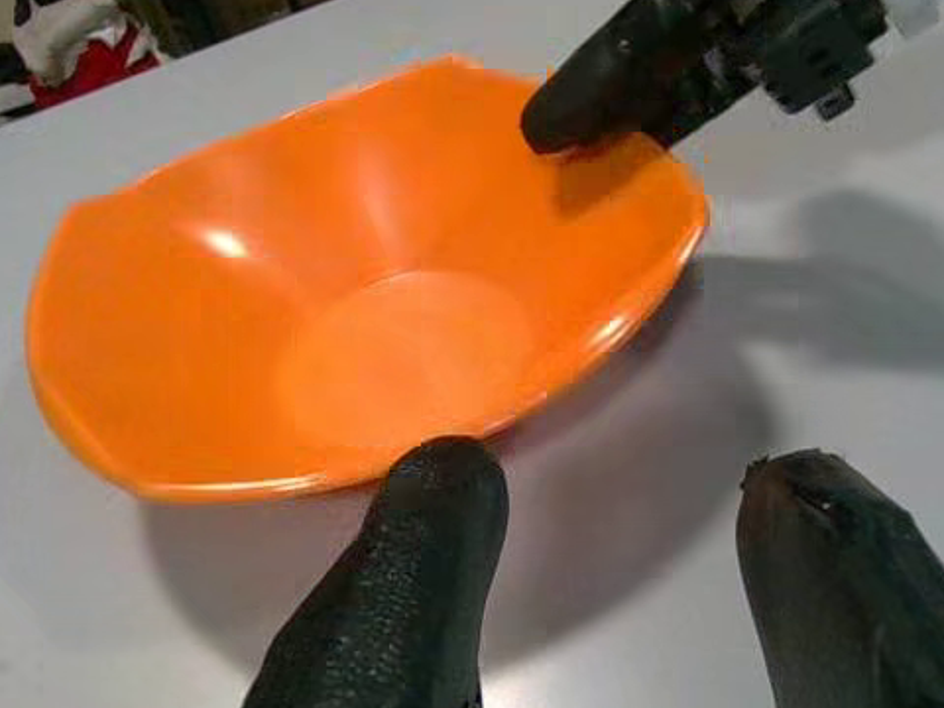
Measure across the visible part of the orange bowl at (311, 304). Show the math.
Actual size ≈ 19.2 cm
Edge pixels: (44, 411), (673, 161)
Size in pixels = √((673 − 44)² + (411 − 161)²) = 677 px
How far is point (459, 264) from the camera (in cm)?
31.1
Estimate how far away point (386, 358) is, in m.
0.288
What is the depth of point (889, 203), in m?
0.305
